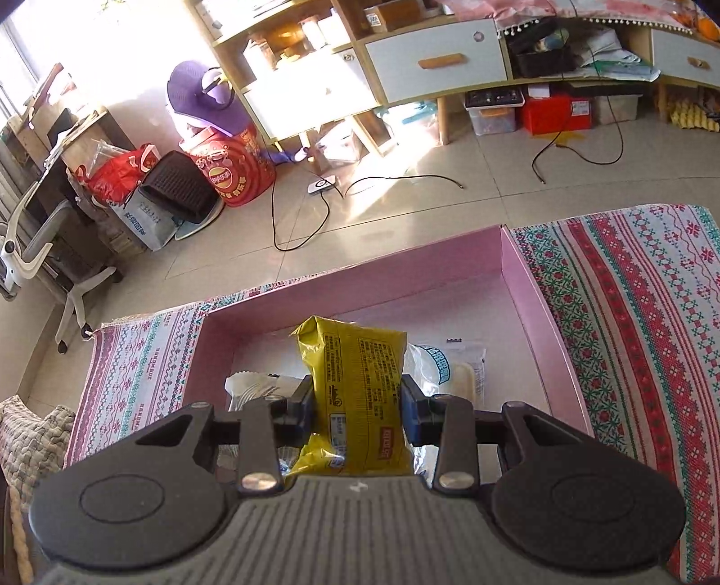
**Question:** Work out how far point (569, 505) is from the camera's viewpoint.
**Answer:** 43 millimeters or so.

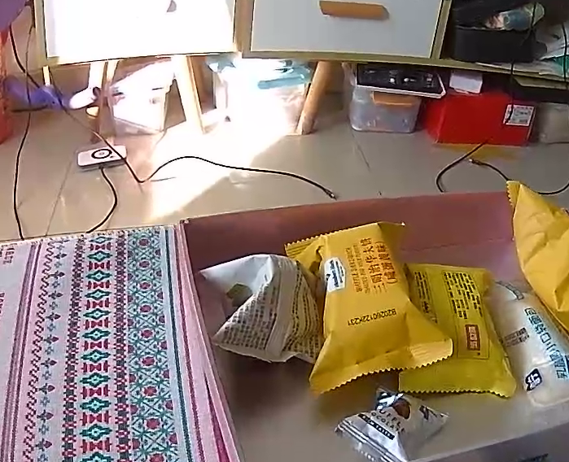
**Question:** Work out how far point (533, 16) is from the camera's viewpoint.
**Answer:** 1114 millimeters or so.

